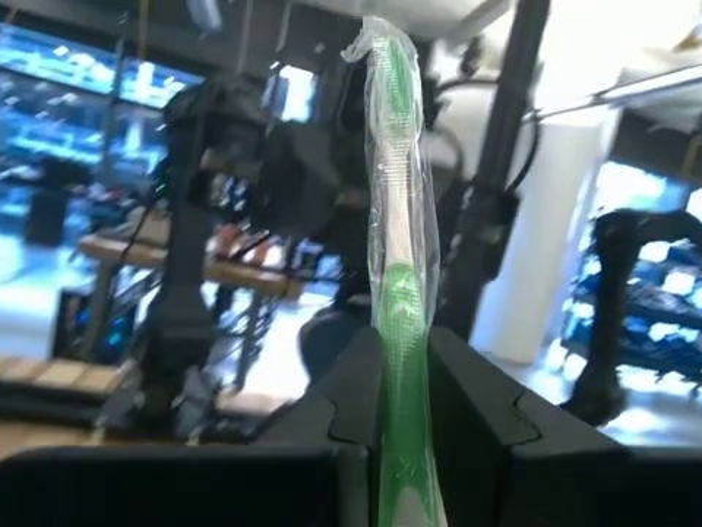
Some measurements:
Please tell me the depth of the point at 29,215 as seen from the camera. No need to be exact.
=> The point at 29,215 lies at roughly 3.8 meters from the camera.
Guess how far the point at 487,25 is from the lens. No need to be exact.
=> From the viewpoint of this photo, the point at 487,25 is 4.0 meters away.
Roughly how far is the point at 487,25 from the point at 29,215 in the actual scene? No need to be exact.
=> Straight-line distance, the point at 487,25 to the point at 29,215: 4.1 meters.
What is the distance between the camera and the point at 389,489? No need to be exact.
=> The distance between the lens and the point at 389,489 is 0.1 meters.
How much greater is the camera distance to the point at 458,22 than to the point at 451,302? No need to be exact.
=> The front-to-back separation from the point at 451,302 back to the point at 458,22 is 3.5 meters.
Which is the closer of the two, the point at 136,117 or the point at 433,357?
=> Between the point at 433,357 and the point at 136,117, the nearer to the camera turns out to be the point at 433,357.
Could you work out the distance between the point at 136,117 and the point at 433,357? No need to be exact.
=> Measured point to point, the point at 136,117 and the point at 433,357 are 4.4 meters apart.
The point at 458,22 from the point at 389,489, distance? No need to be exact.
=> Straight-line distance, the point at 458,22 to the point at 389,489: 4.7 meters.
